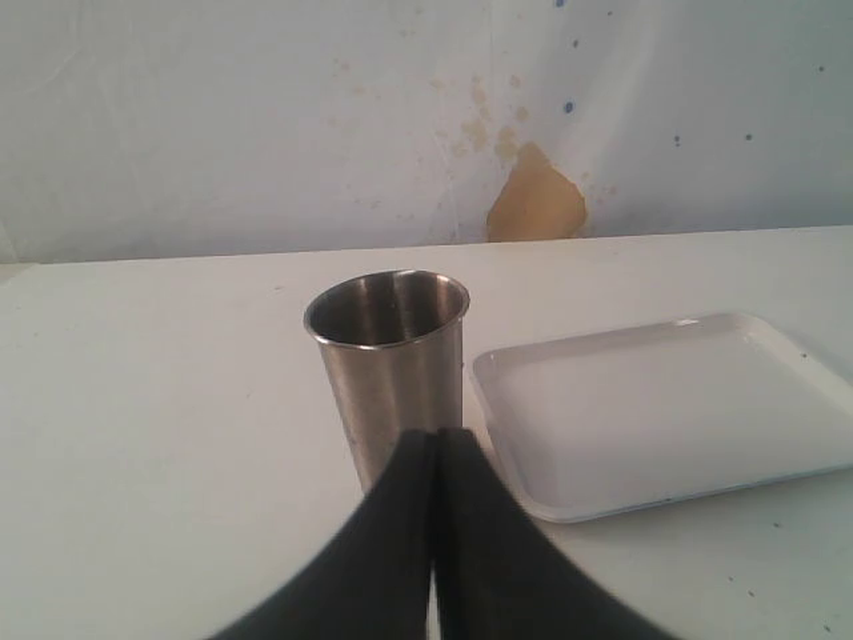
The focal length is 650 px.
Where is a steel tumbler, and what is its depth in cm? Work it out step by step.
Pixel: (389, 362)
Opposite edges: (334, 393), (461, 348)
Size in the image = √((461 − 334)² + (393 − 348)²) = 135 px
Physical size ≈ 6.9 cm
Distance = focal length × physical size ÷ size in the image = 650 × 6.9 ÷ 135 = 33.2 cm
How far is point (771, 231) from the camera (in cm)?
68.0
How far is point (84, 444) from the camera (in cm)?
43.9
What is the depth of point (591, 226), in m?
0.730
